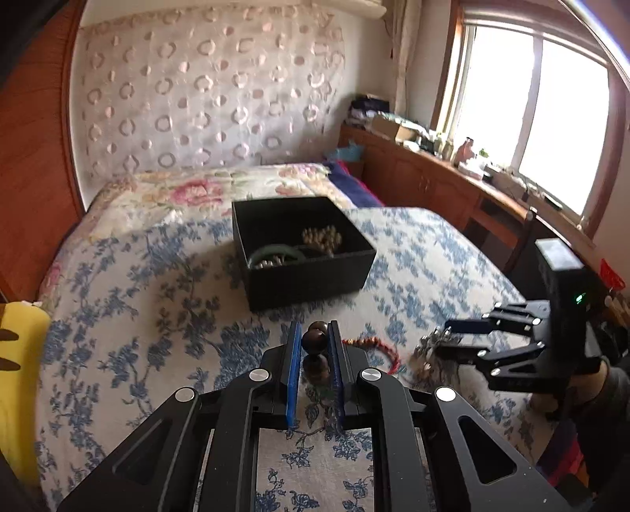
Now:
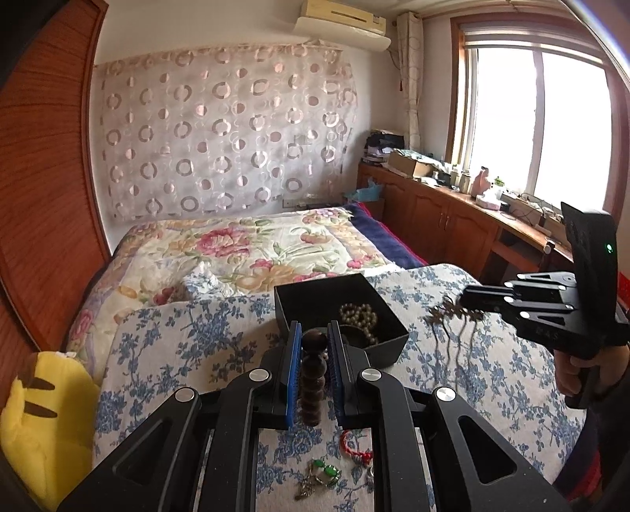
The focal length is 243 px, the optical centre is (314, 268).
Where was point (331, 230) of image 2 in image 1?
[307, 184]
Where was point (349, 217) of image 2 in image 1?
[327, 173]
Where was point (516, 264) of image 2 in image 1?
[496, 235]
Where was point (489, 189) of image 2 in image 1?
[473, 158]
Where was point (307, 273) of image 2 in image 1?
hidden
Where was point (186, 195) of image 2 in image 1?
[164, 151]
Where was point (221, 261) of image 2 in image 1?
[193, 210]
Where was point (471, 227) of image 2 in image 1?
[451, 192]
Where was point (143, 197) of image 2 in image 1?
[120, 154]
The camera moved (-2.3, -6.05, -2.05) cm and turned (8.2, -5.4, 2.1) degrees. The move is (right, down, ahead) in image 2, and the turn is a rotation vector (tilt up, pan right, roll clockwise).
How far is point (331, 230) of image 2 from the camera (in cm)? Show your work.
In image 1: (307, 184)
Lens distortion: small
Corrected for the turn = (307, 184) rotated by (-8.2, 5.4, -2.1) degrees = (327, 221)
Disparity in y = 221 - 230 = -9 px, too small to triangulate
Depth by eye ≈ 130.0 cm
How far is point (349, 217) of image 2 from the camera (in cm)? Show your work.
In image 1: (327, 173)
Lens distortion: small
Corrected for the turn = (327, 173) rotated by (-8.2, 5.4, -2.1) degrees = (346, 210)
Disparity in y = 210 - 217 = -7 px, too small to triangulate
Depth by eye ≈ 146.6 cm
